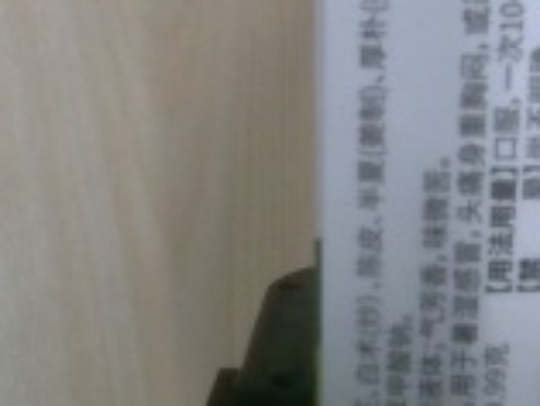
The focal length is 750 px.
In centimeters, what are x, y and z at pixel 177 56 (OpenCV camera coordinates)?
(-2.0, -3.2, 17.6)

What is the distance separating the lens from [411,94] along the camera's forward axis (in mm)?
62

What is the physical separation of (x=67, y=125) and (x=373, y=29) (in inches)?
5.07

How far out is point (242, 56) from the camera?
6.89 inches

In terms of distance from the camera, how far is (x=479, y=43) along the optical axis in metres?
0.061

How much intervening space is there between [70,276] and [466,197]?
0.138 m

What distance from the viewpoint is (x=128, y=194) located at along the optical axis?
0.180 m

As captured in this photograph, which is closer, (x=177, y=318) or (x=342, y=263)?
(x=342, y=263)

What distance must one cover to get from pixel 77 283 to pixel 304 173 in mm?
60

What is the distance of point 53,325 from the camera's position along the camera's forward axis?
7.29 inches

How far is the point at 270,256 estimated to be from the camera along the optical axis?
18.1 cm

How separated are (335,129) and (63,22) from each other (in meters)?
0.128

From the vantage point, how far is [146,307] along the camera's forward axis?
18.4 centimetres

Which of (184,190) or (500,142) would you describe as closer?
(500,142)

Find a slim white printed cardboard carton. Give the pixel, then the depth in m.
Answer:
(500, 208), 0.062 m

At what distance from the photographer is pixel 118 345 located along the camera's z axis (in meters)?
0.185

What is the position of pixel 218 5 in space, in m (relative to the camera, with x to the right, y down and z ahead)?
(-0.011, -0.044, 0.174)
